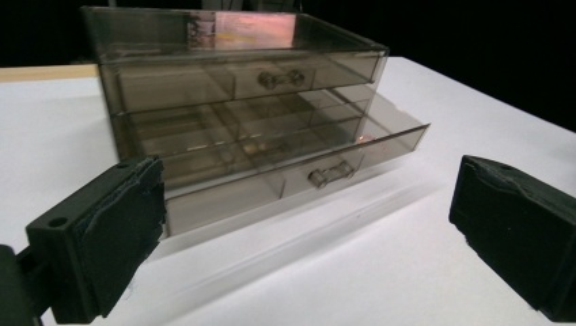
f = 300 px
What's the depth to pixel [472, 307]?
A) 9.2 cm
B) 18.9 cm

B

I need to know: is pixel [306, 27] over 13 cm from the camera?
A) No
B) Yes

B

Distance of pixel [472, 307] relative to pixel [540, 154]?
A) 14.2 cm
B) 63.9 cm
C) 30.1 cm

C

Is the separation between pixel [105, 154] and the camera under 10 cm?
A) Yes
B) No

B

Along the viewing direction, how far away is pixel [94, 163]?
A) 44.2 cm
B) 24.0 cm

B

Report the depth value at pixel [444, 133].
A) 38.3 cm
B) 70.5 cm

A

